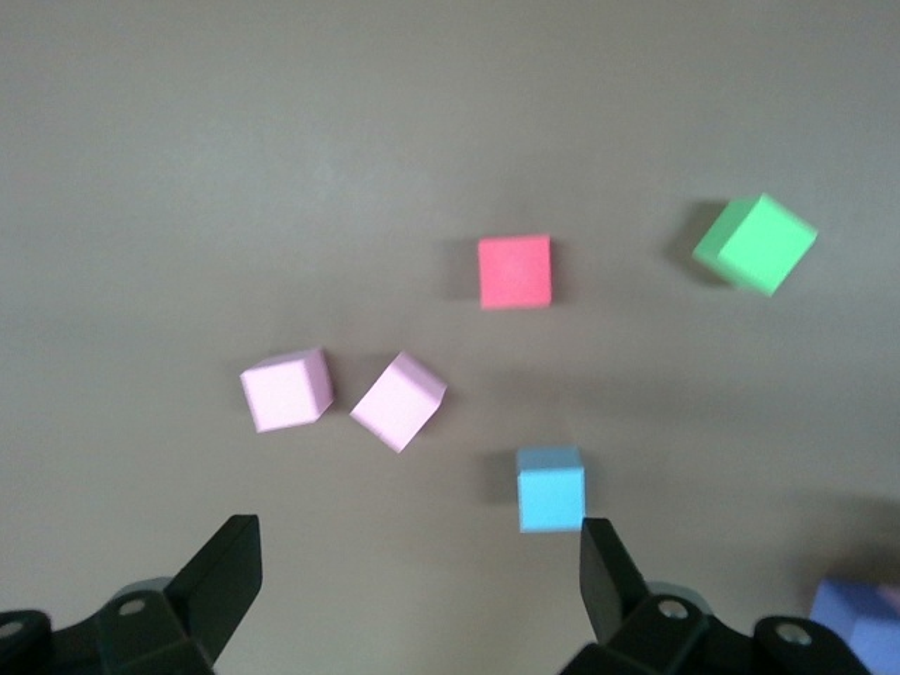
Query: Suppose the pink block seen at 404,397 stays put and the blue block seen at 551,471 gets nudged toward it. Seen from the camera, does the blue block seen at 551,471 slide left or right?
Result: Left
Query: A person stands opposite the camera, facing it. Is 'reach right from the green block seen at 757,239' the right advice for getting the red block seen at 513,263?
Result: Yes
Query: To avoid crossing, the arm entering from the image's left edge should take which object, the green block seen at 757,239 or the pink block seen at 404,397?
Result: The pink block
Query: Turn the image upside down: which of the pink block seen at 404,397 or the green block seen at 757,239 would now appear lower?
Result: The green block
